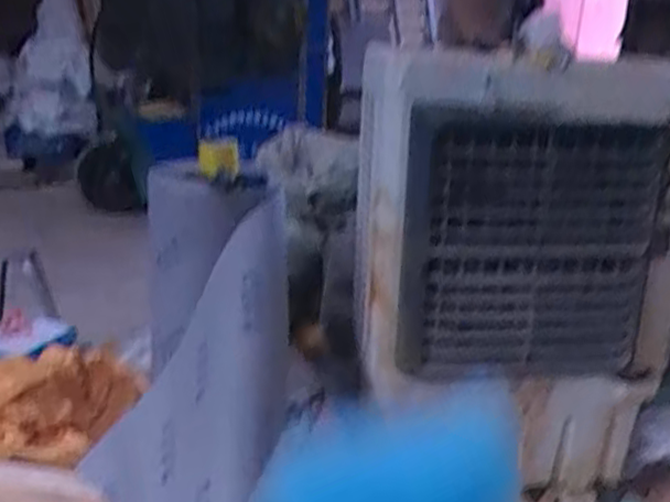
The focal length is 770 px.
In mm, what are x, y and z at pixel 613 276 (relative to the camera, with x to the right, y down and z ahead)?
(626, 58, 1695)

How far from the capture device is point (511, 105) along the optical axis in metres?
1.49

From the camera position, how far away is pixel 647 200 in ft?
5.38

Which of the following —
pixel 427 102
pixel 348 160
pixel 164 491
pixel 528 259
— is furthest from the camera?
pixel 348 160

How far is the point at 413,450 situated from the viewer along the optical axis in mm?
1854

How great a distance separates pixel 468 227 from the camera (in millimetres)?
1589

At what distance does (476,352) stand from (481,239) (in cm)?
28.9

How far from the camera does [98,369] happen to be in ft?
7.41

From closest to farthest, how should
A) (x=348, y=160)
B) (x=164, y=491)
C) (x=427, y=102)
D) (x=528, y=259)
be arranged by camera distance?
1. (x=427, y=102)
2. (x=528, y=259)
3. (x=164, y=491)
4. (x=348, y=160)

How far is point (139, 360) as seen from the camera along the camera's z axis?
2.44 m

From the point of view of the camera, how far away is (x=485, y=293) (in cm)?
167.5

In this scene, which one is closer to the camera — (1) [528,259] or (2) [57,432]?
(1) [528,259]

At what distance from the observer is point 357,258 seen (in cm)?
214.4

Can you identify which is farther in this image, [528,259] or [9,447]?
[9,447]

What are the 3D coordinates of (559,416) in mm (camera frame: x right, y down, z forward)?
(563, 416, 1898)

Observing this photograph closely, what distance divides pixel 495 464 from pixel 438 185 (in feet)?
2.64

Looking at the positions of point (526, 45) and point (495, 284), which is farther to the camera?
point (495, 284)

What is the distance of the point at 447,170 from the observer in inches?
59.57

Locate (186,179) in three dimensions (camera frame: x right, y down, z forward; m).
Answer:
(-0.323, -0.156, 1.708)

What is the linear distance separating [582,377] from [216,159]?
3.271 ft

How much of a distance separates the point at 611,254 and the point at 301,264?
40.73 inches

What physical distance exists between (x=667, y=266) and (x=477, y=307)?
1.476 feet

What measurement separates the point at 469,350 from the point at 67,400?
1000mm
